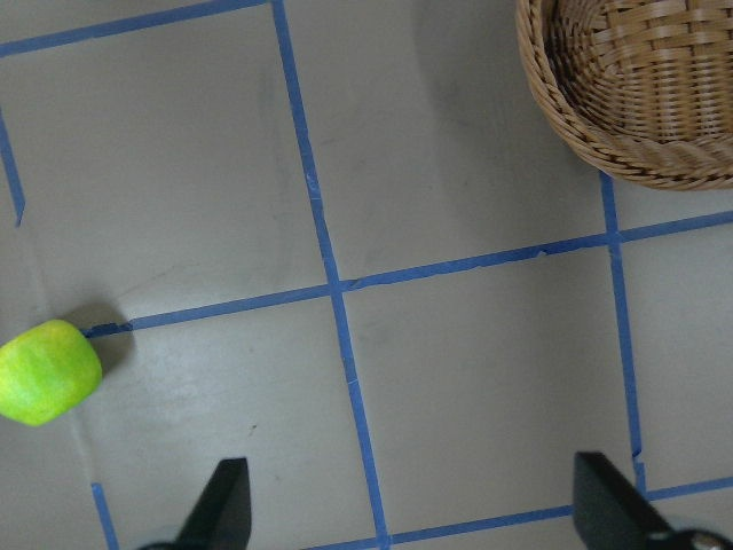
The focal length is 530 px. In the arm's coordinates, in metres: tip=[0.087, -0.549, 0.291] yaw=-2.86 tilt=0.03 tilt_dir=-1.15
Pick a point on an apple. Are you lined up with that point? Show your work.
Apple: pixel (49, 366)
Going straight down, the gripper lands at: (385, 313)
Offset right in the picture ≈ -0.254 m
Offset up in the picture ≈ -0.025 m
Picture right, in the arm's axes = (cos(yaw), sin(yaw)) = (cos(-2.86), sin(-2.86)) = (-0.961, -0.278)
Picture up, in the arm's axes = (-sin(yaw), cos(yaw)) = (0.278, -0.961)
Move = offset right × picture right + offset up × picture up = -0.254 × (-0.961, -0.278) + (-0.025) × (0.278, -0.961) = (0.237, 0.095) m
Goal = tip + move = (0.087, -0.549) + (0.237, 0.095) = (0.324, -0.454) m
Length of the move = √(0.237² + 0.095²) = 0.255 m
Lined up (within 0.02 m)? 0.255 ≥ 0.02, so no
